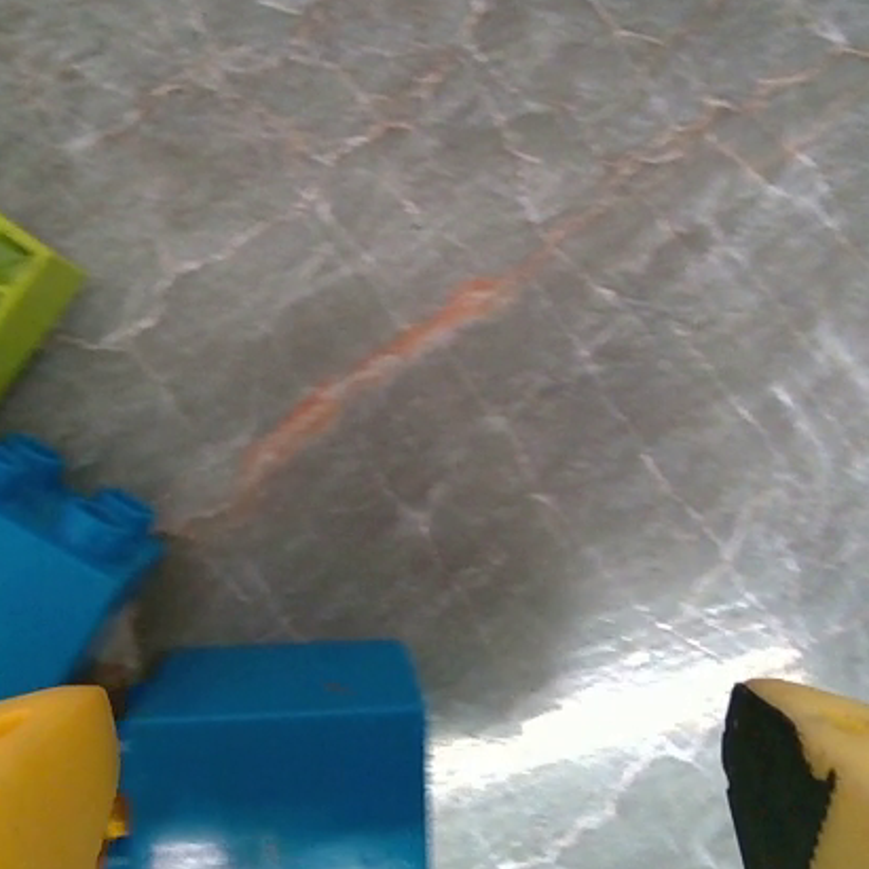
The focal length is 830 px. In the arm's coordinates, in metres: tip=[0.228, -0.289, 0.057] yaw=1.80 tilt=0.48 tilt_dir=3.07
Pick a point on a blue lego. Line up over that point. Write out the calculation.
Blue lego: pixel (275, 779)
Where the gripper would land: (392, 675)
Gap right in the image: about -0.016 m
Gap up in the image: about -0.011 m
Image right, in the arm's axes = (cos(yaw), sin(yaw)) = (cos(1.80), sin(1.80)) = (-0.227, 0.974)
Image up, in the arm's axes = (-sin(yaw), cos(yaw)) = (-0.974, -0.227)
Move = gap right * image right + gap up * image up = -0.016 * (-0.227, 0.974) + (-0.011) * (-0.974, -0.227) = (0.014, -0.013) m
Target = tip + move = (0.228, -0.289) + (0.014, -0.013) = (0.242, -0.302) m
Distance to move = sqrt(0.014^2 + (-0.013)^2) = 0.019 m
Lined up before the move (within 0.02 m)? 0.019 < 0.02, so yes
